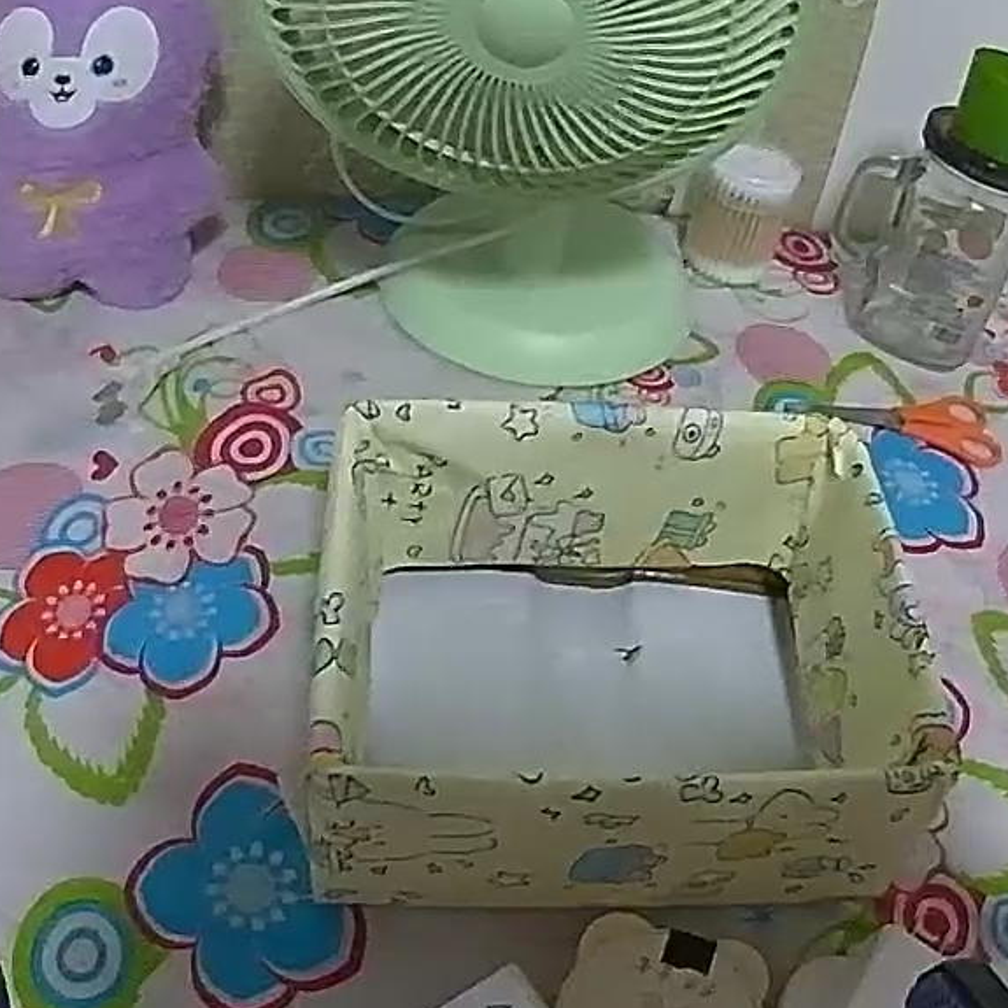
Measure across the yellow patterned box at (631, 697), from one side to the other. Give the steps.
True size ≈ 17.4 cm
Edge pixels: (631, 409), (631, 903)
Apparent size = 903 − 409 = 494 px
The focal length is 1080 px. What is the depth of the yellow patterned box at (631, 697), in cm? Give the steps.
Depth = focal length × true size / apparent size = 1080 × 17.4 / 494 = 38.0 cm
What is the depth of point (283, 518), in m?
0.469
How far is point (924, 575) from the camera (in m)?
0.475
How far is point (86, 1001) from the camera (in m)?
0.342
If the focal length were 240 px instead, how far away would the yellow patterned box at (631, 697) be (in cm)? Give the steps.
Depth = focal length × true size / apparent size = 240 × 17.4 / 494 = 8.5 cm
